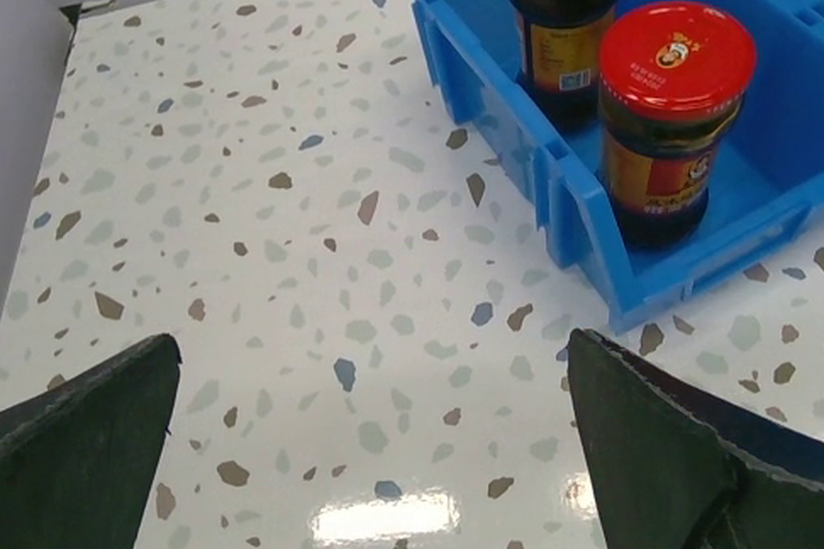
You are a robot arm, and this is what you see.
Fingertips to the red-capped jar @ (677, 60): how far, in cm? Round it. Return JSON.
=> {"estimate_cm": 21}
